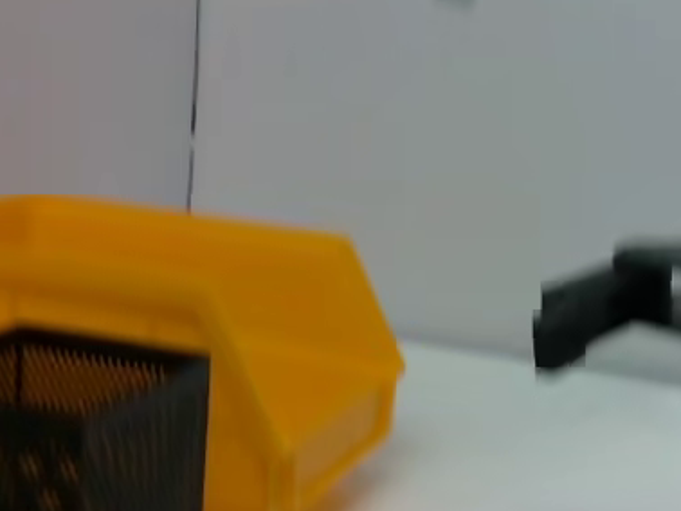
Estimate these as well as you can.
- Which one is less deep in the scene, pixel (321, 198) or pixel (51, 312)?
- Closer: pixel (51, 312)
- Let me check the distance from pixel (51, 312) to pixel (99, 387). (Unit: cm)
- It's about 8.3 cm.
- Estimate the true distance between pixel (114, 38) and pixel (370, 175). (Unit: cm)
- Approximately 20.4 cm.
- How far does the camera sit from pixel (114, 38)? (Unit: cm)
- I'd estimate 75.6 cm.
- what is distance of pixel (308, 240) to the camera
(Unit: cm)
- 53.6 cm or so.
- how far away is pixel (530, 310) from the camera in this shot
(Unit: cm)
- Roughly 79.9 cm.
